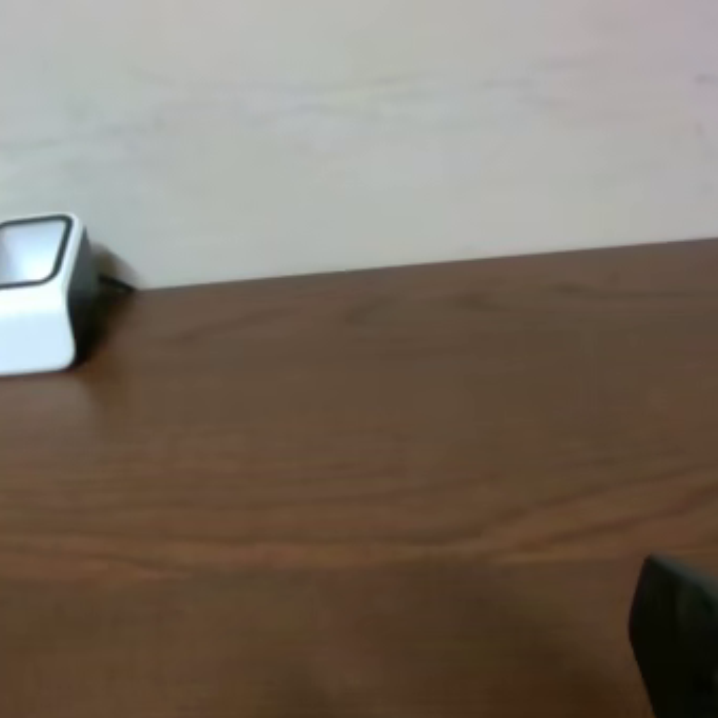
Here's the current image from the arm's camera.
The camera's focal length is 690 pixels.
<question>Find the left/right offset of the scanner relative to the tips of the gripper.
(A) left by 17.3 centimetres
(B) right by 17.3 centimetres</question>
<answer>A</answer>
